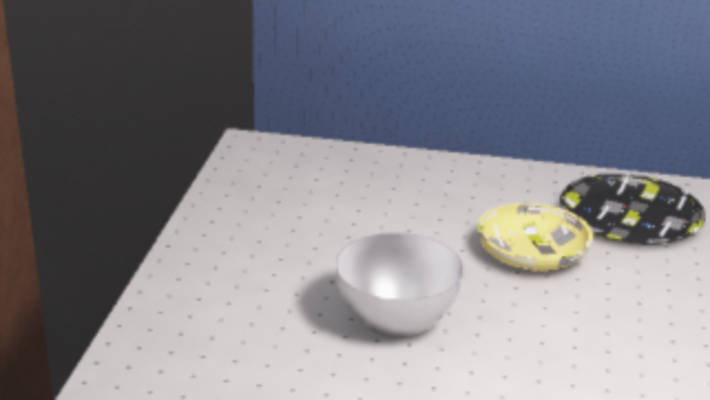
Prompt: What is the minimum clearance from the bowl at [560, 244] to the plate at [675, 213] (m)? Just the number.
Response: 0.015

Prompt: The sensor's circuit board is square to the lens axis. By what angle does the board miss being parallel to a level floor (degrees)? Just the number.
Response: 61

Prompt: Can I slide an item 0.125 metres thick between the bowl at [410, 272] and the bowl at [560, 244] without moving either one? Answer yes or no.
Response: No

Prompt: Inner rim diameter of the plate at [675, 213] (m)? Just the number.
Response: 0.135

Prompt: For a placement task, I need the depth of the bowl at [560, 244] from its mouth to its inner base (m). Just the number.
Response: 0.022

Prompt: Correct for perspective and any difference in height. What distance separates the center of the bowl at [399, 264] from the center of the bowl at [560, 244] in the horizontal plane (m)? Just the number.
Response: 0.177

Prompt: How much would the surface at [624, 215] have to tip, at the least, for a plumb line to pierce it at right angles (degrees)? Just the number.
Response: 0

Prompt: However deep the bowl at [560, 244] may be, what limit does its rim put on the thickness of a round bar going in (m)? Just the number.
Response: 0.101

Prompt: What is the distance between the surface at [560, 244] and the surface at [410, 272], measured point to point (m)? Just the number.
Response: 0.174

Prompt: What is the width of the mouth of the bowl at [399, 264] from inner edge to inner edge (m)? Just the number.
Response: 0.107

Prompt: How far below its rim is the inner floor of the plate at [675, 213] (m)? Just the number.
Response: 0.009

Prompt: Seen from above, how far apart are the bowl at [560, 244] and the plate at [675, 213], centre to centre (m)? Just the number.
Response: 0.137

